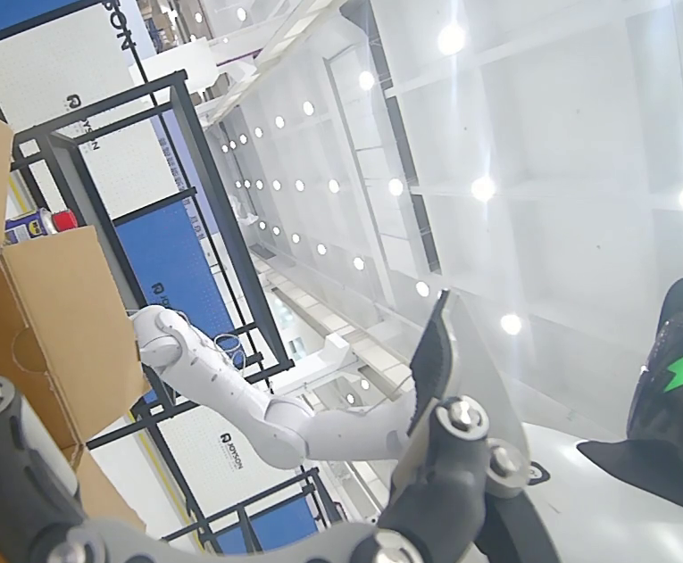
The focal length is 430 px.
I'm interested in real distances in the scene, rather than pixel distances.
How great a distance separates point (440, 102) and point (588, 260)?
2.624 meters

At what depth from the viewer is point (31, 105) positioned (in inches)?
92.15

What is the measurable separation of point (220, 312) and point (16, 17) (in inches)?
95.44

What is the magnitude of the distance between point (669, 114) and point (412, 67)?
9.889 feet

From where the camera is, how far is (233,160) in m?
8.553

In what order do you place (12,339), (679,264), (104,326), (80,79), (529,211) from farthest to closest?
(529,211)
(679,264)
(80,79)
(104,326)
(12,339)

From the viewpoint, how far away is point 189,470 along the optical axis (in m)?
3.102

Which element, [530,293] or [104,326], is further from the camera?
[530,293]

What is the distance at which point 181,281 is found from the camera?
3.043 meters

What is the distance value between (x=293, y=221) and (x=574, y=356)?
5453 mm

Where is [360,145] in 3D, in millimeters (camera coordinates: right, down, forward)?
(301, -2213, 7230)

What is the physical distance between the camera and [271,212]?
8.977 metres

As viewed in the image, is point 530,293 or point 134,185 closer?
point 134,185

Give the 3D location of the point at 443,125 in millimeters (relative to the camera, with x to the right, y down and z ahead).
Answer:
(1328, -2079, 6118)

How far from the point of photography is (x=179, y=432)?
3013 millimetres

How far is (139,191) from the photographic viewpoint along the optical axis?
2.780m

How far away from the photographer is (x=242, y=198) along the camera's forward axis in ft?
28.567

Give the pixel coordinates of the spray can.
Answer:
[40, 224]
